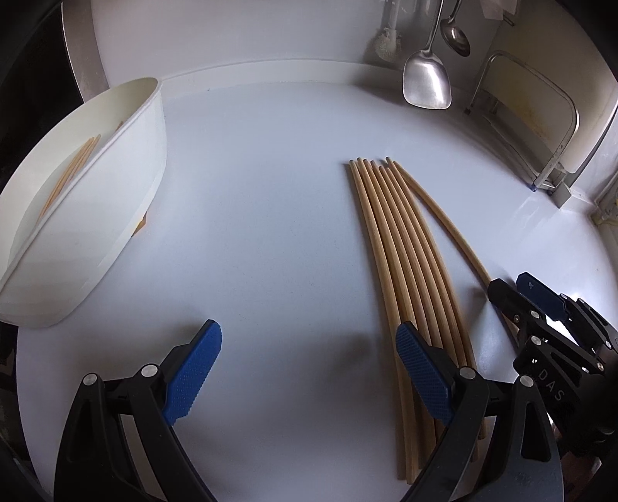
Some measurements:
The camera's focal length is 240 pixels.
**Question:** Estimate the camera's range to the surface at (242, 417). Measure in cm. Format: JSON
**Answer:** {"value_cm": 9.9}

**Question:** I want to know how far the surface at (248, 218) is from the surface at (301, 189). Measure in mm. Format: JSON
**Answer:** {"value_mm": 47}

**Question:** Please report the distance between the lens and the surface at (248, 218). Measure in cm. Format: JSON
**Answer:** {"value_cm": 15.9}

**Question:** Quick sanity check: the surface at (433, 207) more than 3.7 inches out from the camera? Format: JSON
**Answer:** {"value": true}

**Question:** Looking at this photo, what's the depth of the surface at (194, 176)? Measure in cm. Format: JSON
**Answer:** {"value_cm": 17.9}

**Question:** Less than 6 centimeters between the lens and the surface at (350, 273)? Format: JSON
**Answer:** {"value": false}

